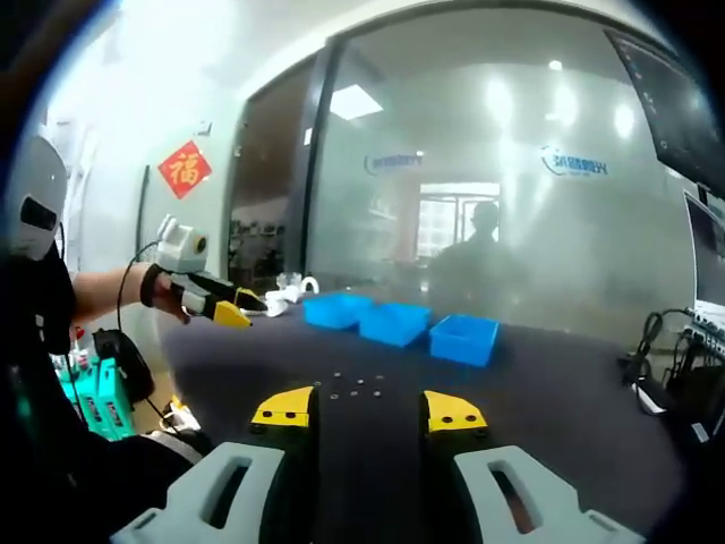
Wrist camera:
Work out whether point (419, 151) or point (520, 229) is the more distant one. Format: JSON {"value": "point (419, 151)"}
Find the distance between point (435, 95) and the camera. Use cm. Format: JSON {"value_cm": 68.2}
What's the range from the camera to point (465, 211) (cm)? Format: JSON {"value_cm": 69.4}
